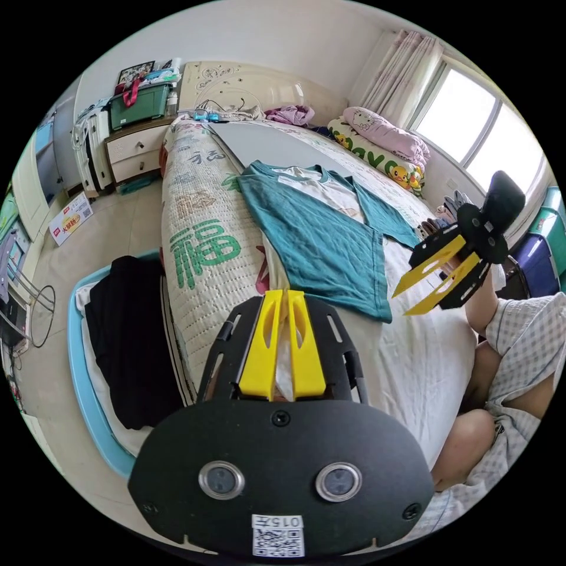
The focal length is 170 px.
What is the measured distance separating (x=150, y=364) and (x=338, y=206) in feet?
1.756

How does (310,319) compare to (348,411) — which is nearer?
(348,411)

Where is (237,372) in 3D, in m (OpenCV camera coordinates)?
(-0.021, 0.037, 0.066)

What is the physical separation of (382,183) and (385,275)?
823mm

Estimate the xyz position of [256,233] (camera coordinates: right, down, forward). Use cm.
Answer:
(-4.3, -8.2, 23.9)

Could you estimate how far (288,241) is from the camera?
0.765 feet

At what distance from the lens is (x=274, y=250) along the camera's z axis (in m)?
0.217

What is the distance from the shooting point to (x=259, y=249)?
22.4 cm

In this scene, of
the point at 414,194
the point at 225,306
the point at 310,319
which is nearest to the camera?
the point at 310,319

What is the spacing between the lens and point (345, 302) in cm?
20.0

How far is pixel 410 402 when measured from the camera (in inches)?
6.09

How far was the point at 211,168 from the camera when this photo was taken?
13.45 inches

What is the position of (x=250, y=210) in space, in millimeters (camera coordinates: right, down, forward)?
(-58, -131, 259)

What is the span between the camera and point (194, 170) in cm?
33.3

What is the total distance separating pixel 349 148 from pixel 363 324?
163.5 centimetres

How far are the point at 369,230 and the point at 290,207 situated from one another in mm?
165

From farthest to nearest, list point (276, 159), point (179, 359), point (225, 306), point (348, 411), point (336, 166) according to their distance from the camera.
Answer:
point (336, 166), point (276, 159), point (179, 359), point (225, 306), point (348, 411)

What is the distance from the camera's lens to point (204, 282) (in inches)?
7.20

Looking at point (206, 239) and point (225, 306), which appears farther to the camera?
point (206, 239)

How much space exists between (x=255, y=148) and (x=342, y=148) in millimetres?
1061

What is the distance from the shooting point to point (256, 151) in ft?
1.388

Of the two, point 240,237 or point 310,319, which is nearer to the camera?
point 310,319

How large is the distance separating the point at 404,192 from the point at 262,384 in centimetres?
132.9
